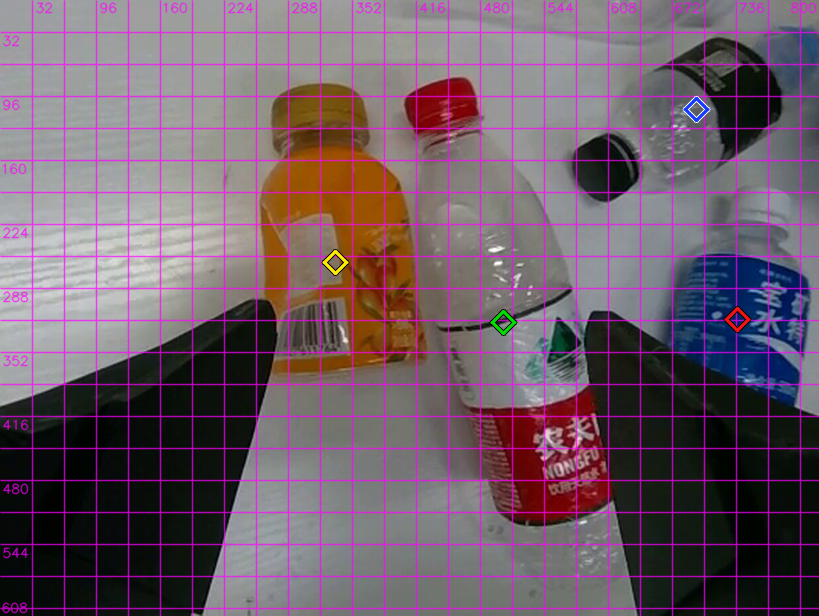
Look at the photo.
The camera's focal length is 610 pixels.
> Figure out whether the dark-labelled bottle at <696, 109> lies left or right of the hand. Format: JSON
{"result": "right"}
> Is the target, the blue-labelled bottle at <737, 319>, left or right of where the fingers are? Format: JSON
{"result": "right"}
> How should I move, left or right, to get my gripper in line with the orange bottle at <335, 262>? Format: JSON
{"result": "left"}
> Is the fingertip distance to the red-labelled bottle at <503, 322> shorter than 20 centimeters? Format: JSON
{"result": true}
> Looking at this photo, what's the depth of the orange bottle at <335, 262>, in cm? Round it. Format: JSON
{"result_cm": 21}
